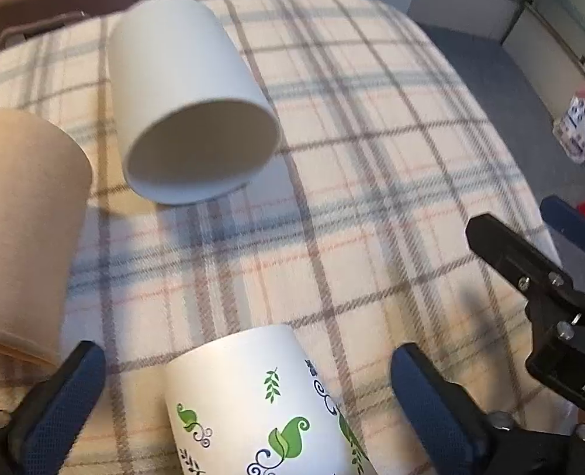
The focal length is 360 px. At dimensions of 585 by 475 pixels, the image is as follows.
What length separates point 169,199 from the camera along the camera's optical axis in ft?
0.561

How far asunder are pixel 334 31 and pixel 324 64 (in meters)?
0.050

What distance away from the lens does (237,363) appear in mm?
103

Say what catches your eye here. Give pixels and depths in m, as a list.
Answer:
- plaid tablecloth (349, 196): 0.197 m
- plain white cup (191, 102): 0.120 m

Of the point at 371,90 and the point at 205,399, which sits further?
the point at 371,90

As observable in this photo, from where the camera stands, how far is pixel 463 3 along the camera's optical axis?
3.713ft

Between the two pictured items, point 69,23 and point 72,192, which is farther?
point 69,23

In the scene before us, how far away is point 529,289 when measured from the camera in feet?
0.379

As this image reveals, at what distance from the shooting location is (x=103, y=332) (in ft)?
0.482

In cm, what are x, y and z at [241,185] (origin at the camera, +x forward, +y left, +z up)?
(18.8, 2.7, 2.8)

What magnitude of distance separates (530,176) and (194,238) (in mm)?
1197

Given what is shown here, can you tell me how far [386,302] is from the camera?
175 millimetres

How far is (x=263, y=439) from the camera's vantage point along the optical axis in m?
0.090

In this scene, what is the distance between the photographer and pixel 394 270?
0.183m

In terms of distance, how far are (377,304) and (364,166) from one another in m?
0.081

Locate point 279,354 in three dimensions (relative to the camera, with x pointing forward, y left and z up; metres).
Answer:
(0.110, 0.004, -0.037)

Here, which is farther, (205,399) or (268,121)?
(268,121)

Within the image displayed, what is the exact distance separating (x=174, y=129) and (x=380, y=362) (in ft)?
0.458
